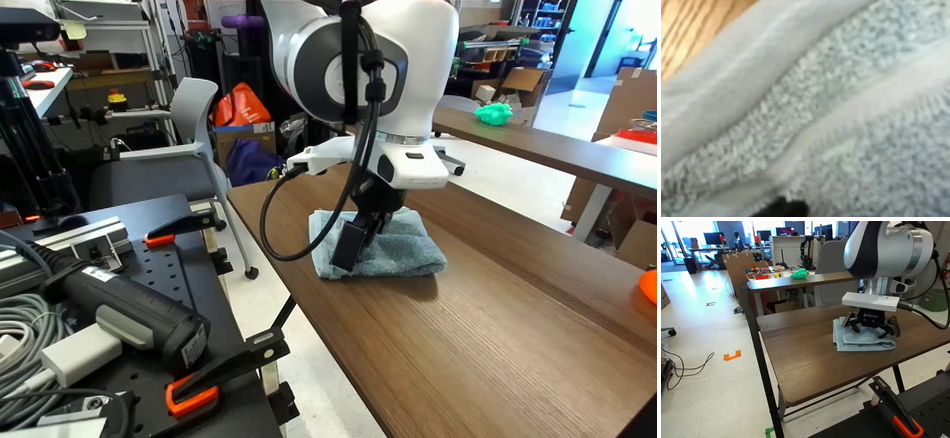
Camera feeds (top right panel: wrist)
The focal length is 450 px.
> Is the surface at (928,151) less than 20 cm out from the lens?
yes
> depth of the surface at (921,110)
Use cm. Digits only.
11.4
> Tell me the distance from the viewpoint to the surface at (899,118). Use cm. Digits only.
11.5
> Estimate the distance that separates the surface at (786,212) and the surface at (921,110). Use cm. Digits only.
4.4
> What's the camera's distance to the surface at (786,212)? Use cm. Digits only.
11.8
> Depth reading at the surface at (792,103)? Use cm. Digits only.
12.1
